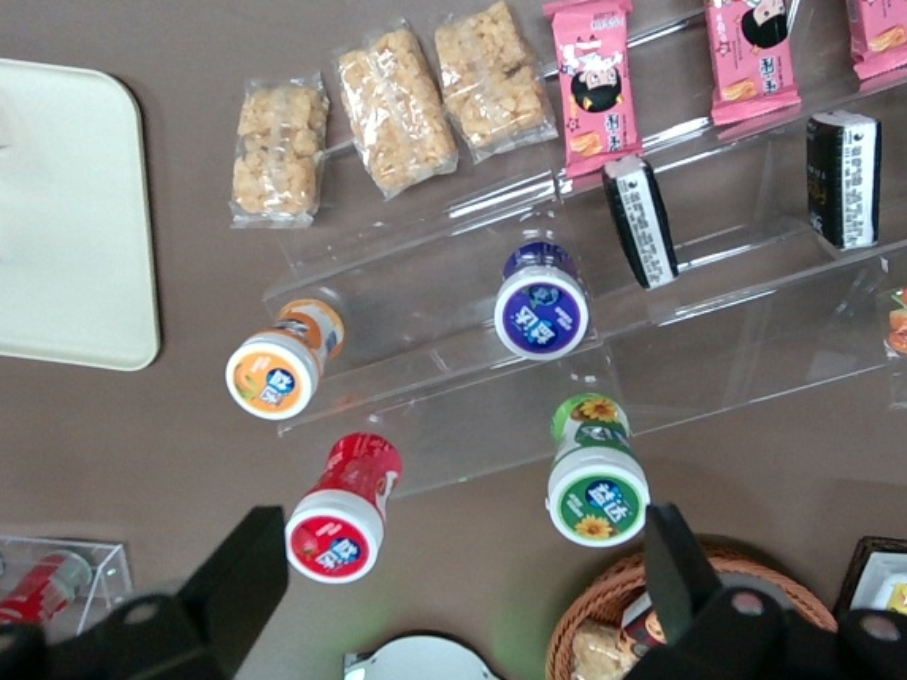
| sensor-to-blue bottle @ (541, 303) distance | 35.4 centimetres |
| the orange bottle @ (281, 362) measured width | 4.9 centimetres |
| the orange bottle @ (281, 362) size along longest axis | 9.5 centimetres |
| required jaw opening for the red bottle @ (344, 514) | 4.9 centimetres |
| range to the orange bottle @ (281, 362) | 37.6 centimetres |
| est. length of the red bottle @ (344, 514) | 9.2 centimetres |
